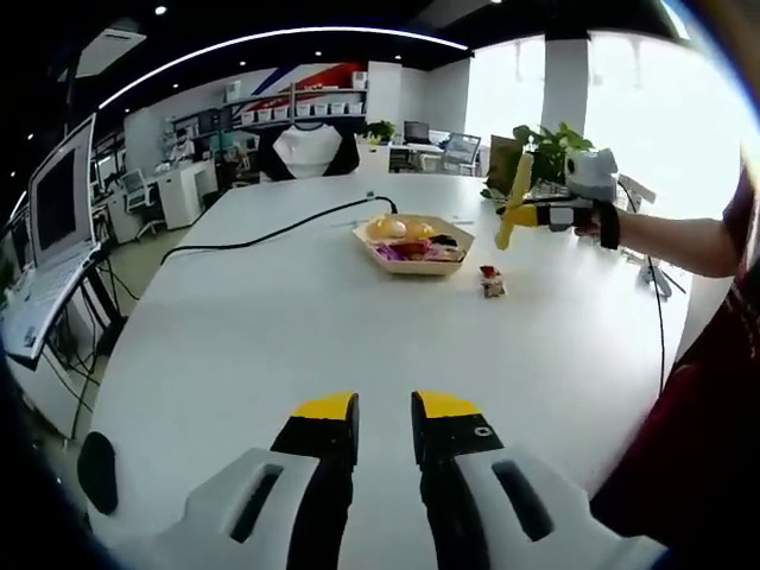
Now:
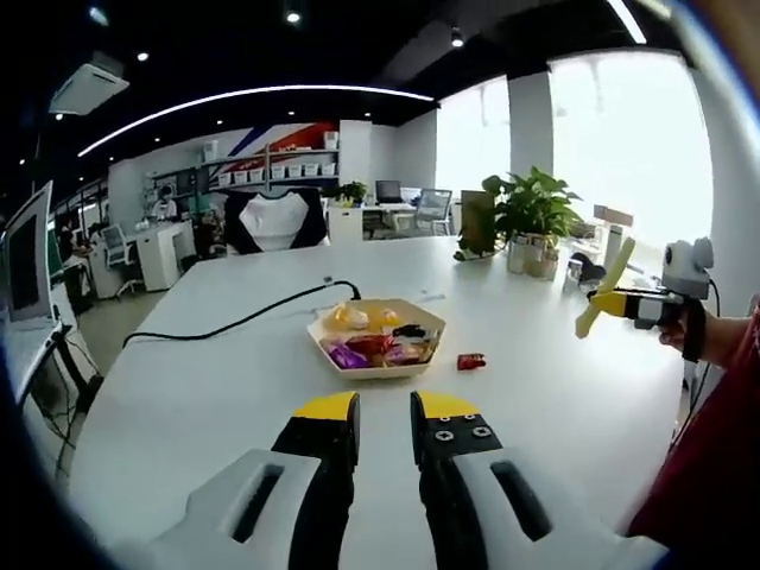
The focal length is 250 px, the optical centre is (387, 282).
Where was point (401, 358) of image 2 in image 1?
[438, 258]
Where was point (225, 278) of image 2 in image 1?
[262, 199]
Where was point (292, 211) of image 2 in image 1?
[326, 142]
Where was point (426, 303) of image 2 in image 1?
[458, 224]
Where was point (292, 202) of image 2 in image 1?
[326, 133]
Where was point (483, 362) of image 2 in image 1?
[505, 274]
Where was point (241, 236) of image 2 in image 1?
[275, 164]
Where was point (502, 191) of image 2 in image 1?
[531, 141]
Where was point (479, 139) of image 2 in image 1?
[512, 92]
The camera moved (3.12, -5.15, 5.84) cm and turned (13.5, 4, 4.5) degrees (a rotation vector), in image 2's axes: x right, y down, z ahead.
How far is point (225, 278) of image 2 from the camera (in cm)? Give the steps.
Match in image 1: (262, 199)
Lens distortion: too large to triangulate
Estimated depth ≈ 62.8 cm
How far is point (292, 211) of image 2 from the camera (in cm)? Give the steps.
Match in image 1: (326, 142)
Lens distortion: too large to triangulate
Estimated depth ≈ 88.2 cm
